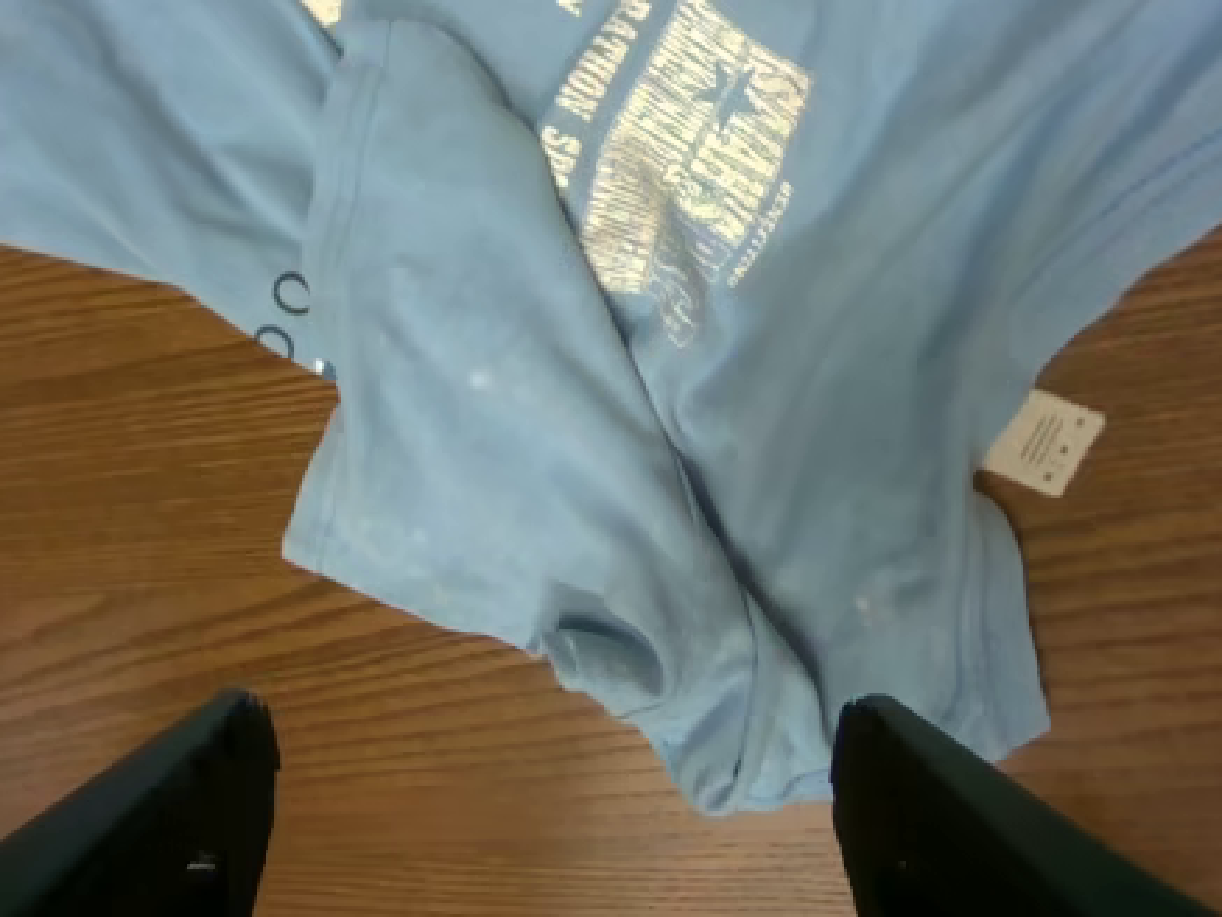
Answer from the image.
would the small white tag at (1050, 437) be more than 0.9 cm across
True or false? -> True.
